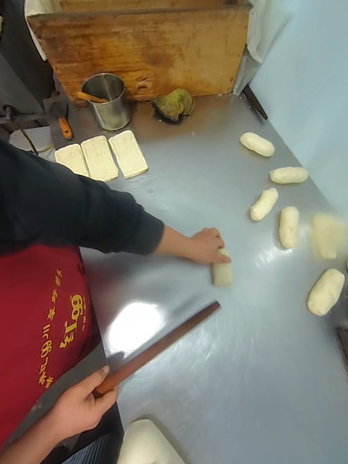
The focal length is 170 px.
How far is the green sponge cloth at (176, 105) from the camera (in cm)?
66.1
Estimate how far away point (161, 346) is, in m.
0.331
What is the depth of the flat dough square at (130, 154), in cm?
60.9
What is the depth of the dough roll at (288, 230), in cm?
51.3
